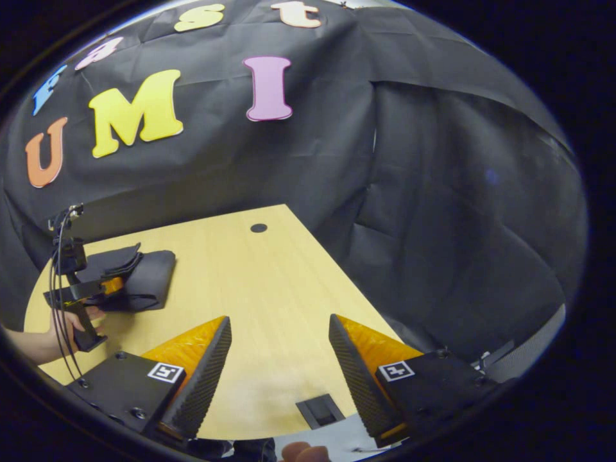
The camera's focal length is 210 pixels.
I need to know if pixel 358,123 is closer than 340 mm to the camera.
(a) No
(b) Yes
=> a
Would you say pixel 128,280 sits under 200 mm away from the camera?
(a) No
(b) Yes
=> a
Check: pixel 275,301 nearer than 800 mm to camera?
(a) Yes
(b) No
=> a
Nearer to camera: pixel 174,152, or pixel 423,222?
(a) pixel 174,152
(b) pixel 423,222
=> a
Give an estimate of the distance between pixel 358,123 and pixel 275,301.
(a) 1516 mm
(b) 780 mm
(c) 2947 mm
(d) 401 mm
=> b
